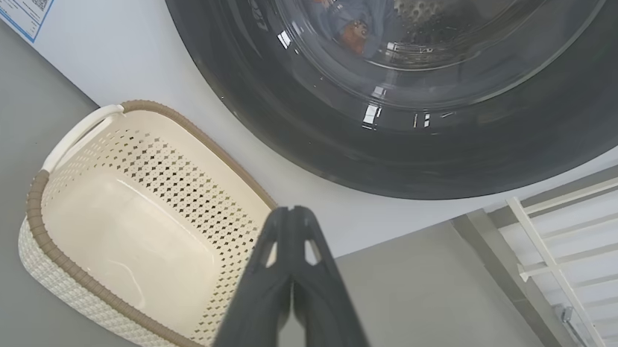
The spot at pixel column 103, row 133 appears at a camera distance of 373 mm.
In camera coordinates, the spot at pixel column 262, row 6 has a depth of 328 mm.
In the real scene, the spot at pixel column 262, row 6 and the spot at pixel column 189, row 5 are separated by 67 mm, point to point.
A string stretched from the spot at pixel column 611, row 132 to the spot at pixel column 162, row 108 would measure 439 mm.
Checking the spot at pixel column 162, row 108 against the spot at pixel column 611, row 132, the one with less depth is the spot at pixel column 611, row 132.
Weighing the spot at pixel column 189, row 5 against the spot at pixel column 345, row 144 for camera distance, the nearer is the spot at pixel column 189, row 5.
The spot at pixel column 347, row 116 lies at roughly 368 mm from the camera.
